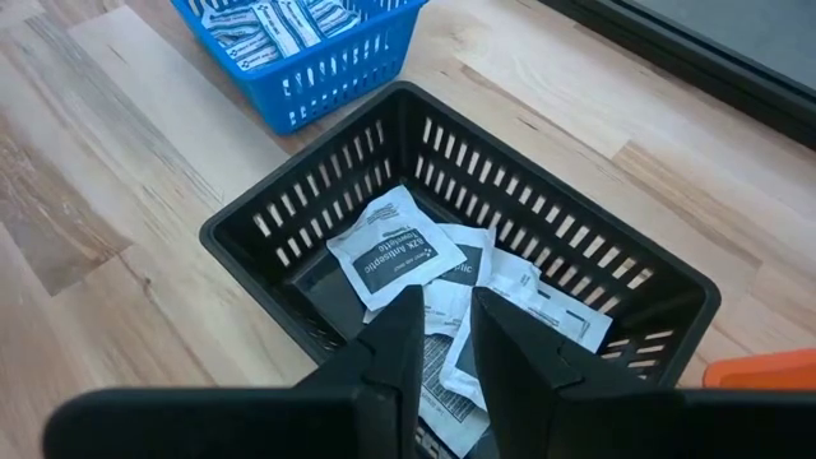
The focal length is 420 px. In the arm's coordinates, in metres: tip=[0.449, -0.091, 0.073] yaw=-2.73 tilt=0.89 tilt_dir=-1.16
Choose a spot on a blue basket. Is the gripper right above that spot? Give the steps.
Blue basket: pixel (315, 80)
Where the gripper would land: (433, 363)
Gap right in the picture: about -0.059 m
Gap up in the picture: about 0.136 m
Picture right, in the arm's axes = (cos(yaw), sin(yaw)) = (cos(-2.73), sin(-2.73)) = (-0.916, -0.400)
Picture up, in the arm's axes = (-sin(yaw), cos(yaw)) = (0.400, -0.916)
Move = gap right * picture right + gap up * picture up = -0.059 * (-0.916, -0.400) + 0.136 * (0.400, -0.916) = (0.108, -0.101) m
New position = tip + move = (0.449, -0.091) + (0.108, -0.101) = (0.557, -0.192) m
Distance to move = sqrt(0.108^2 + (-0.101)^2) = 0.148 m
Lined up (within 0.02 m)? 0.148 >= 0.02, so no
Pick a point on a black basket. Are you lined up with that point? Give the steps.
Black basket: pixel (406, 142)
Where the gripper would land: (433, 363)
Gap right in the picture: about -0.011 m
Gap up in the picture: about 0.102 m
Picture right, in the arm's axes = (cos(yaw), sin(yaw)) = (cos(-2.73), sin(-2.73)) = (-0.916, -0.400)
Picture up, in the arm's axes = (-sin(yaw), cos(yaw)) = (0.400, -0.916)
Move = gap right * picture right + gap up * picture up = -0.011 * (-0.916, -0.400) + 0.102 * (0.400, -0.916) = (0.051, -0.089) m
New position = tip + move = (0.449, -0.091) + (0.051, -0.089) = (0.500, -0.180) m
Distance to move = sqrt(0.051^2 + (-0.089)^2) = 0.103 m
Lined up (within 0.02 m)? 0.103 >= 0.02, so no
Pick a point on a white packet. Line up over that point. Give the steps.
White packet: pixel (395, 253)
Where the gripper would land: (433, 363)
Gap right in the picture: about -0.016 m
Gap up in the picture: about 0.049 m
Picture right, in the arm's axes = (cos(yaw), sin(yaw)) = (cos(-2.73), sin(-2.73)) = (-0.916, -0.400)
Picture up, in the arm's axes = (-sin(yaw), cos(yaw)) = (0.400, -0.916)
Move = gap right * picture right + gap up * picture up = -0.016 * (-0.916, -0.400) + 0.049 * (0.400, -0.916) = (0.034, -0.038) m
New position = tip + move = (0.449, -0.091) + (0.034, -0.038) = (0.483, -0.129) m
Distance to move = sqrt(0.034^2 + (-0.038)^2) = 0.051 m
Lined up before the move (within 0.02 m)? 0.051 >= 0.02, so no
